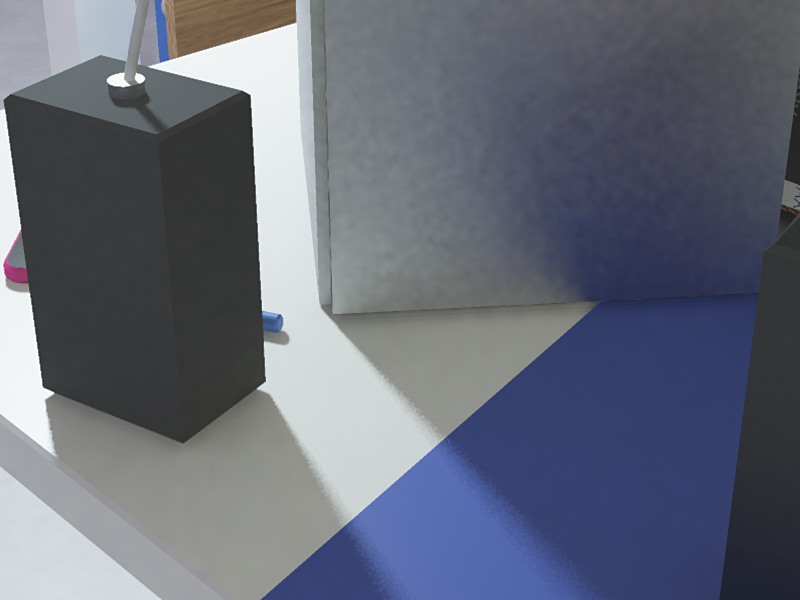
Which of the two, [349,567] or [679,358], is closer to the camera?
[349,567]

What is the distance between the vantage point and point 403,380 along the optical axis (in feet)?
2.110

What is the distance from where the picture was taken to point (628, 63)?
63.9 centimetres

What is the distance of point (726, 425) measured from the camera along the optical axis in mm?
611

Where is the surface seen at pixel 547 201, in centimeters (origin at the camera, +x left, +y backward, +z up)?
(-6.4, -66.7, 4.3)

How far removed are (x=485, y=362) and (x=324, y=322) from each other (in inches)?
3.06

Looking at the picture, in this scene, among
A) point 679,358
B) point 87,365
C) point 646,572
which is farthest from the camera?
point 679,358

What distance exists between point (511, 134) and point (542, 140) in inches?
0.54

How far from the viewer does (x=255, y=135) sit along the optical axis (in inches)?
34.18

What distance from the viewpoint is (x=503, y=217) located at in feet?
2.193

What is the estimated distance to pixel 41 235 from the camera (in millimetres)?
592

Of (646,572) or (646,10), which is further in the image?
(646,10)

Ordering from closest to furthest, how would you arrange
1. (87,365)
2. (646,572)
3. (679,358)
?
(646,572)
(87,365)
(679,358)

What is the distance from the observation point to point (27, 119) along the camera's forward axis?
1.865 ft

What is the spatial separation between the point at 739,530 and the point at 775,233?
0.253 metres

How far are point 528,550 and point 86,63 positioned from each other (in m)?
0.251

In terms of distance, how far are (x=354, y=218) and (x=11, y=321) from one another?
16.1 cm

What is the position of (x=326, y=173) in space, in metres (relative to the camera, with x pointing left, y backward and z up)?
(0.032, -0.666, 0.055)

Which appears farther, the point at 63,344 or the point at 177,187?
the point at 63,344

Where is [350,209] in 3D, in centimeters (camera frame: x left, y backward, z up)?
(2.1, -65.9, 3.9)

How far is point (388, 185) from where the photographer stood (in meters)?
0.655

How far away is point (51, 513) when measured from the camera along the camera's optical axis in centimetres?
178.6

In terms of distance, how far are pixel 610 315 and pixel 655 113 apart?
0.094 metres
